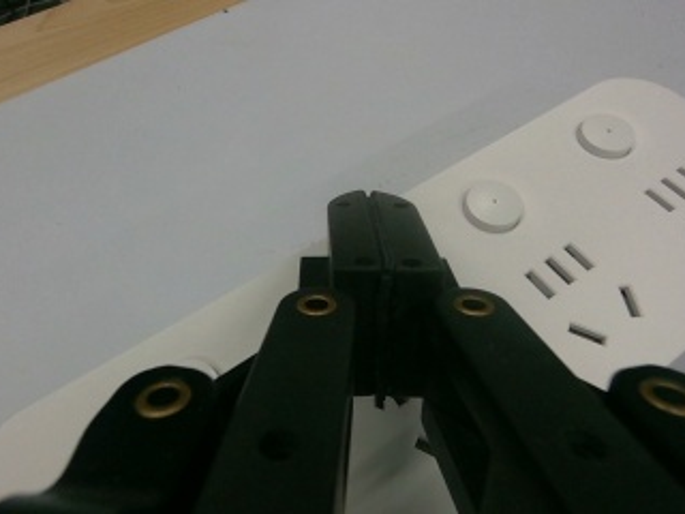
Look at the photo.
How far into the scene is the power strip at (611, 219), counting from the camera?
[A] 11.5 cm [B] 6.7 cm [C] 3.9 cm
Answer: [A]
What's the grasp width for the round button at (604, 133)?
Answer: 1.6 cm
Taking depth into account, what's the distance between the power strip at (611, 219) and the round button at (604, 133)?
[A] 5.1 cm [B] 2.8 cm
Answer: [B]
Find the depth of the round button at (604, 133).
[A] 3.4 cm [B] 12.7 cm [C] 6.6 cm
Answer: [B]
